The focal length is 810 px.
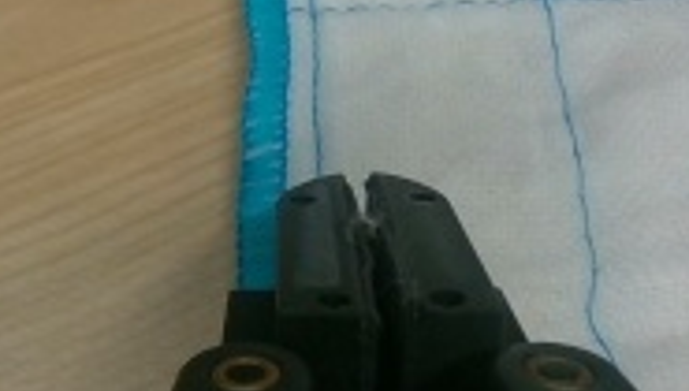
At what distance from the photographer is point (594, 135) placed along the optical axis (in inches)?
5.08

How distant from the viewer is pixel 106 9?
136 mm

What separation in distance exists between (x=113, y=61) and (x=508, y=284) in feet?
0.236

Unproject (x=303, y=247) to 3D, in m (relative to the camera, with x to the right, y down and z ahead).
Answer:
(-0.005, 0.006, 0.087)

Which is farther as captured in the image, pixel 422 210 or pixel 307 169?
pixel 307 169

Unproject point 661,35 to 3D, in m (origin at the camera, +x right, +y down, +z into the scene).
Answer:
(0.052, -0.026, 0.138)

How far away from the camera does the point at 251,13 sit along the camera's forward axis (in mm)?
137

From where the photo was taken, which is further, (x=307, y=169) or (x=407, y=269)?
(x=307, y=169)

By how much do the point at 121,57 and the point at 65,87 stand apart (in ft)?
0.034

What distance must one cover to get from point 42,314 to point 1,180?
0.077 feet

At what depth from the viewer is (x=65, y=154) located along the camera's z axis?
0.123 m

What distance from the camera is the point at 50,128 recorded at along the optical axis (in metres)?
0.125

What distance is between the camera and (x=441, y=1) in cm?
14.0

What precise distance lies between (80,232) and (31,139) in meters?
0.019

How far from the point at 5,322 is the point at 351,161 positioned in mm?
55

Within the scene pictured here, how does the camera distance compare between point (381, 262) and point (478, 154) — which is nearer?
point (381, 262)

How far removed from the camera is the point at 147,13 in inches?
5.37

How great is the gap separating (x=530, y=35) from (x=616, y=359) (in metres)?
0.055

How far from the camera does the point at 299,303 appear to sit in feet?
0.252

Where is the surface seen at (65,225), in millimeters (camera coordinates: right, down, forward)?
(-42, 4, 117)

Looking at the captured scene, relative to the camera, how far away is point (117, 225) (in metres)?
0.118
